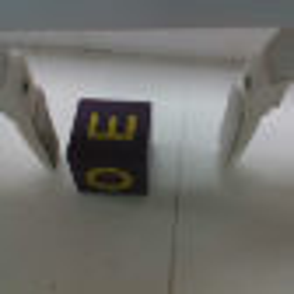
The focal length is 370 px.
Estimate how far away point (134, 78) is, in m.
0.228
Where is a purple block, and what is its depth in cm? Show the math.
Position in the image: (110, 148)
Edges: (105, 189), (111, 101)
Size in pixels = sqrt((111 - 105)^2 + (189 - 101)^2) = 88 px
Physical size: about 4.0 cm
Depth = focal length * physical size / size in pixels = 370 * 4.0 / 88 = 16.8 cm
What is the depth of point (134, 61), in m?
0.237
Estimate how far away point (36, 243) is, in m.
0.169
